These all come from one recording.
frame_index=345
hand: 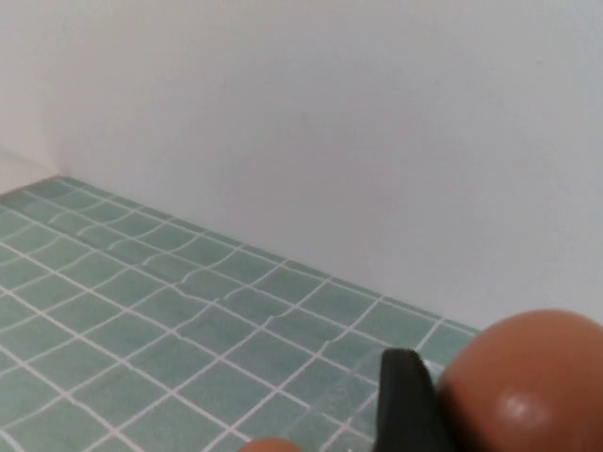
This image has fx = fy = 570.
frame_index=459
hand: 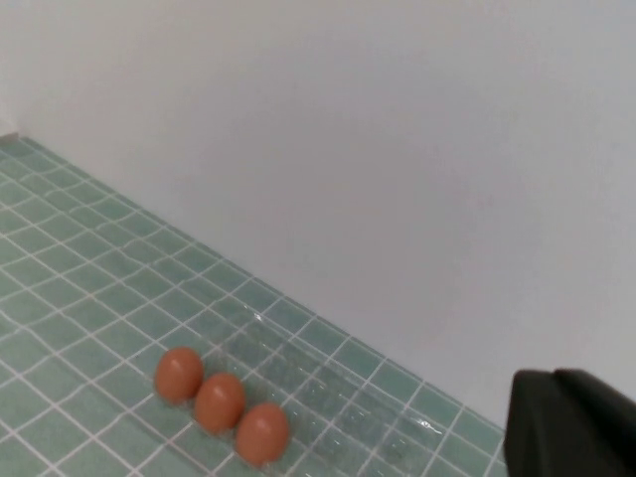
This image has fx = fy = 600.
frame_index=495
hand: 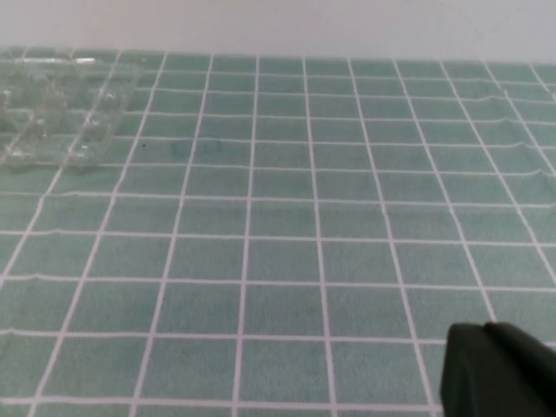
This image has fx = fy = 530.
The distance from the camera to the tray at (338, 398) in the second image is sixty-one centimetres.
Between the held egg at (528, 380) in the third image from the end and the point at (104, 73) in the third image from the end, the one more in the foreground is the held egg at (528, 380) in the third image from the end.
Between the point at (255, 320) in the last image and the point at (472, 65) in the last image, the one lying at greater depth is the point at (472, 65) in the last image.
